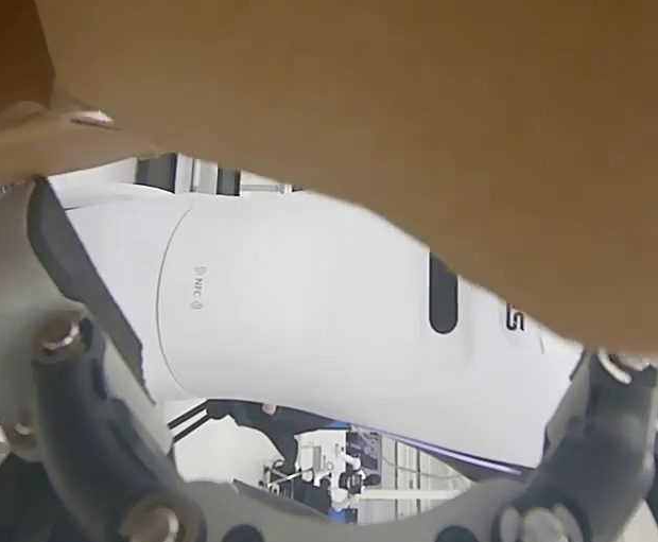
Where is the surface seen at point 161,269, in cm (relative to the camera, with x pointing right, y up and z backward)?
(-15.6, 0.2, -48.7)

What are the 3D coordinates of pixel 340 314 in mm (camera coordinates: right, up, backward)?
(9, -35, -426)

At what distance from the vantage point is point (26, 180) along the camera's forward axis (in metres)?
0.104

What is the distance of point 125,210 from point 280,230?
181mm

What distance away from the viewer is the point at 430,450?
42.4 cm

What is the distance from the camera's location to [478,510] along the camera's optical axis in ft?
0.216

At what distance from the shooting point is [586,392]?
0.083 m

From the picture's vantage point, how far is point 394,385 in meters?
0.406

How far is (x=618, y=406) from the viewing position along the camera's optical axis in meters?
0.077

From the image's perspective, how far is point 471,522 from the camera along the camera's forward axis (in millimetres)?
65

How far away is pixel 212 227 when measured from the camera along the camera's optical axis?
0.495 meters

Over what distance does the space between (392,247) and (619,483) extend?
1.136 ft

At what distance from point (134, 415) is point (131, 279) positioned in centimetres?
43.7

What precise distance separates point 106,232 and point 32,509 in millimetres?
476

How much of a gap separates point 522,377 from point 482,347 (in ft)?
0.110

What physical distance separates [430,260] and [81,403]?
13.30 inches

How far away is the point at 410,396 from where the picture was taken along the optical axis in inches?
15.78

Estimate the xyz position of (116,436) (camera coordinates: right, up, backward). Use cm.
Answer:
(-3.0, -2.3, -7.7)
